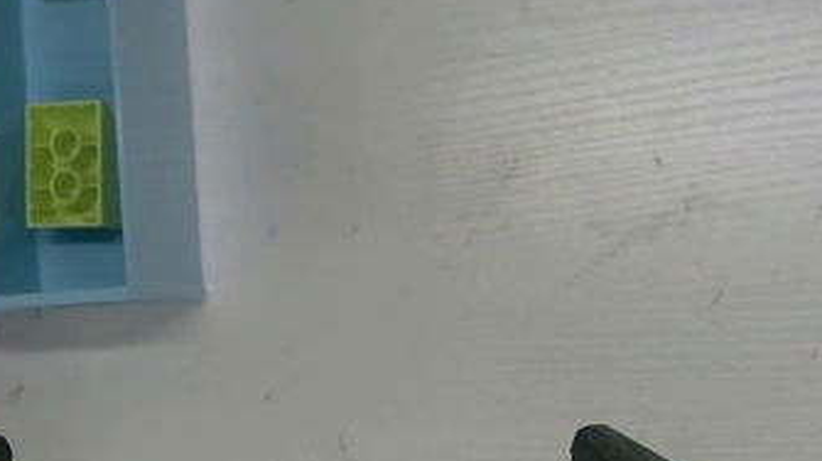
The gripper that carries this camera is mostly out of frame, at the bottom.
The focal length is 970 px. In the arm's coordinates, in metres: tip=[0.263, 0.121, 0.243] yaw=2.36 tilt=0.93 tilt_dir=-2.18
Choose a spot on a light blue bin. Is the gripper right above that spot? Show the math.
Light blue bin: at (6, 50)
Where the gripper would land: (449, 400)
Error right in the image ≈ -0.170 m
Error up in the image ≈ 0.140 m
Image right, in the arm's axes = (cos(yaw), sin(yaw)) = (cos(2.36), sin(2.36)) = (-0.710, 0.704)
Image up, in the arm's axes = (-sin(yaw), cos(yaw)) = (-0.704, -0.710)
Move = error right × image right + error up × image up = -0.170 × (-0.710, 0.704) + 0.140 × (-0.704, -0.710) = (0.022, -0.219) m
Target = tip + move = (0.263, 0.121) + (0.022, -0.219) = (0.285, -0.098) m
Length of the move = √(0.022² + (-0.219)²) = 0.220 m
Lined up (within 0.02 m)? 0.220 ≥ 0.02, so no
